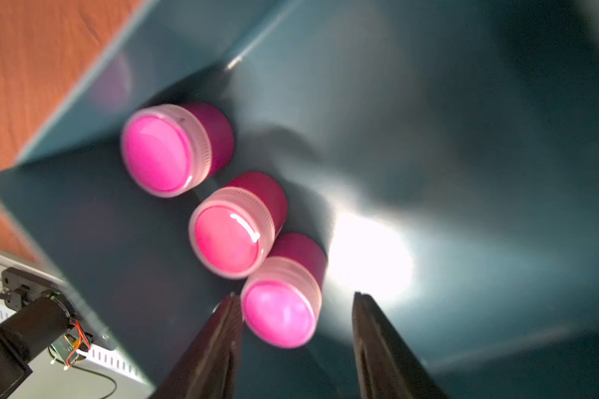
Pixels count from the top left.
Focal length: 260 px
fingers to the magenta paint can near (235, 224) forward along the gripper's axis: 2.4 cm
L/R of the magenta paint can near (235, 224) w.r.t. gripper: left
